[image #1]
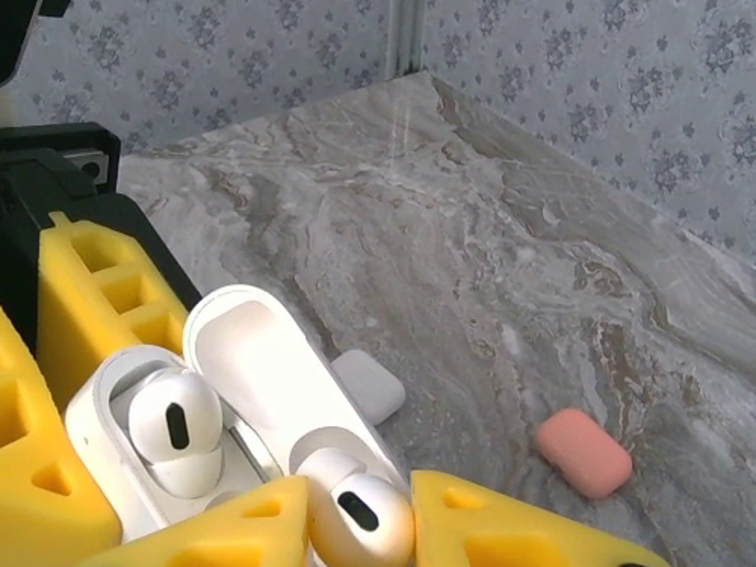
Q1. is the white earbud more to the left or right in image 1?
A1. left

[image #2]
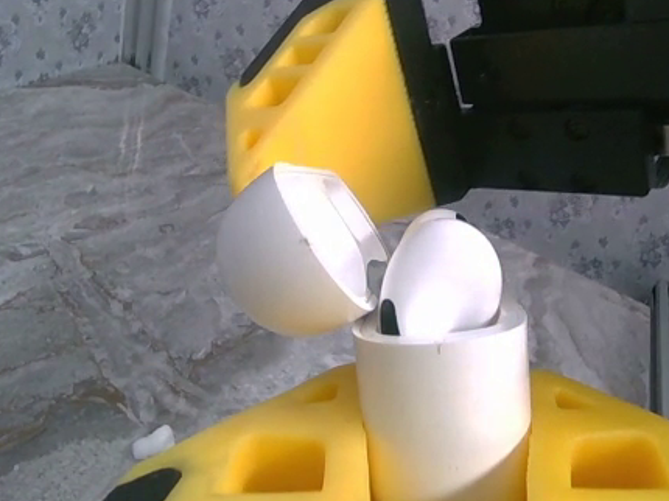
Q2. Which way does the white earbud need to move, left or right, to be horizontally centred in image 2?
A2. left

